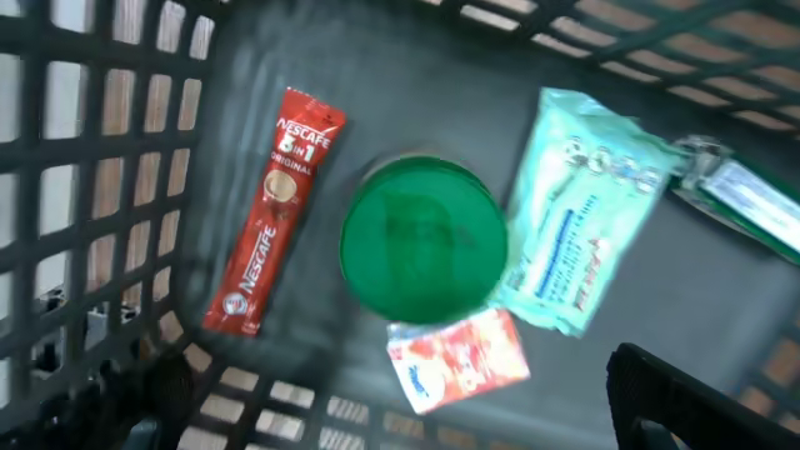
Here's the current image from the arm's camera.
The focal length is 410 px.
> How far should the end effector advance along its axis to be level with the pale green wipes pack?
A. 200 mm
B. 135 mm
B.
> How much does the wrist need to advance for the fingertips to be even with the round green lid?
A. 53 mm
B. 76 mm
B.
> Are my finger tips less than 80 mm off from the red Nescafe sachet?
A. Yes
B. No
B.
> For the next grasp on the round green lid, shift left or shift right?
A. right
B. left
A.
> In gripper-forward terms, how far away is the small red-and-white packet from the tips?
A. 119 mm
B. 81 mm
A.
